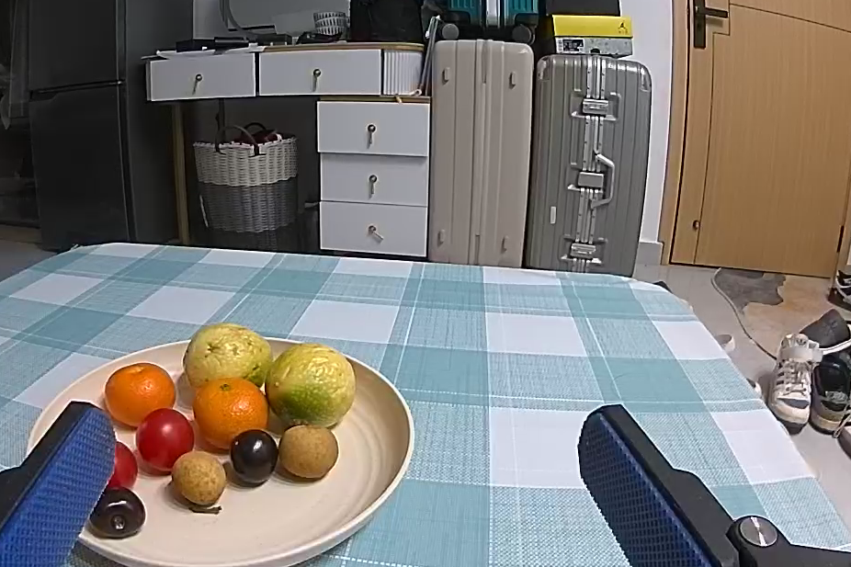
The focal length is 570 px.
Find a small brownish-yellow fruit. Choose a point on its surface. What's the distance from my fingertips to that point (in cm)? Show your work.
Where the fingertips would meet: pixel (352, 410), depth ≈ 12.9 cm
Small brownish-yellow fruit: pixel (308, 451), depth ≈ 25.5 cm
Ahead = object depth - fingertip depth = 25.5 - 12.9 = 12.6 cm
Right of the fingertips ≈ -2.0 cm
Down from the fingertips ≈ 5.6 cm
Straight-line distance = sqrt(ahead^2 + right^2 + down^2) = sqrt(12.6^2 + (-2.0)^2 + 5.6^2) = 13.9 cm
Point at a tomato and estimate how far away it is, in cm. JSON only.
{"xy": [164, 434], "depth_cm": 25.7}
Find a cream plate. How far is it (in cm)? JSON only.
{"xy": [272, 526], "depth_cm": 23.2}
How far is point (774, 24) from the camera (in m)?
1.579
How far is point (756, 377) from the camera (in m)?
1.129
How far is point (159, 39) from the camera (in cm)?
198.4
